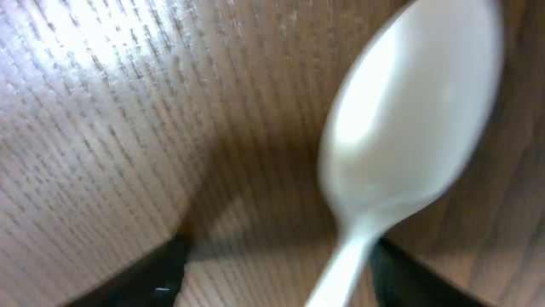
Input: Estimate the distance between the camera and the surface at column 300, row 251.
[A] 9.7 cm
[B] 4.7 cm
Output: A
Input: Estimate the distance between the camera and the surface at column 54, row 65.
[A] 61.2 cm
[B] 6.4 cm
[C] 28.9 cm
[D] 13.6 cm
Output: B
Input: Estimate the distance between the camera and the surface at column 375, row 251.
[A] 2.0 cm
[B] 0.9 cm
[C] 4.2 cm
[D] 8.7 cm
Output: D
